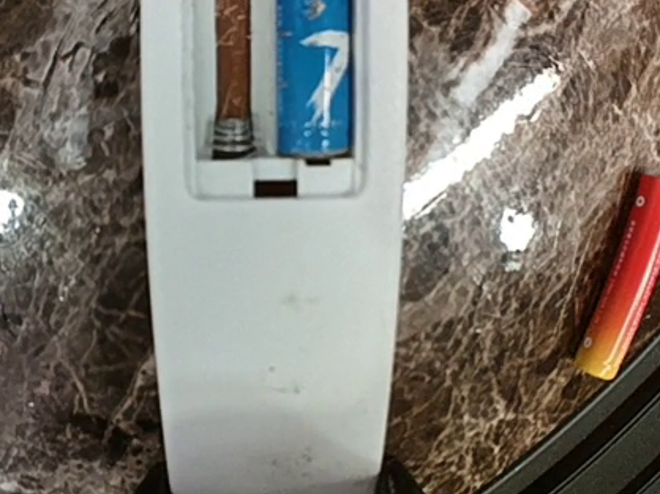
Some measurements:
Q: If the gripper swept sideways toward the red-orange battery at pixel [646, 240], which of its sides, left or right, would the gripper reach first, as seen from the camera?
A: left
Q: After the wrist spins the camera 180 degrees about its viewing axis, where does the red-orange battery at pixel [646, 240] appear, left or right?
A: left
